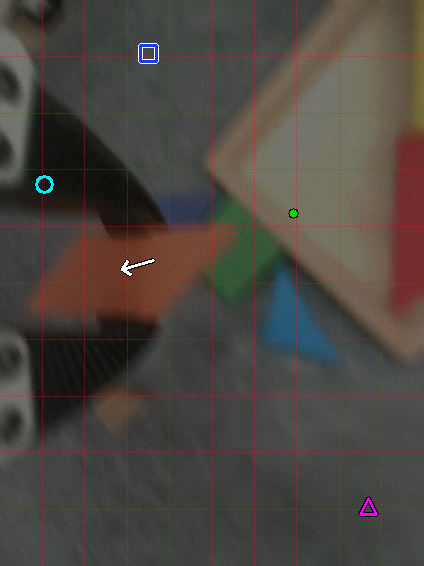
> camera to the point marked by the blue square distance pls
Around 20.2 centimeters
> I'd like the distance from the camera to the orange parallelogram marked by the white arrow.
Around 12.6 centimeters
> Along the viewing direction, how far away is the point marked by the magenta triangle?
Around 18.4 centimeters
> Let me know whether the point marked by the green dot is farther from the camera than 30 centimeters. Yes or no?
No
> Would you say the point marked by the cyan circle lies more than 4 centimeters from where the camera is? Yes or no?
Yes
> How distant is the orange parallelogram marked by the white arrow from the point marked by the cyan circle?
Around 4.8 centimeters
